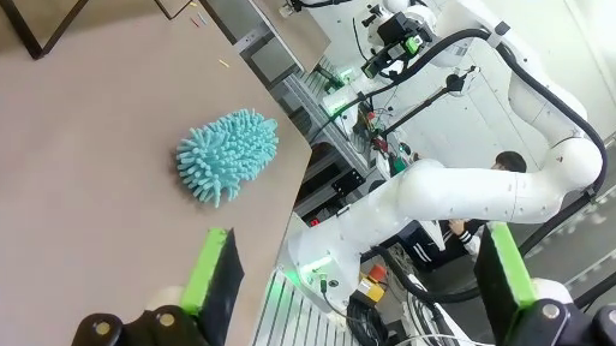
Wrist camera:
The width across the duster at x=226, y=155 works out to 5 inches.
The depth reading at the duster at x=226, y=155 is 24 inches.
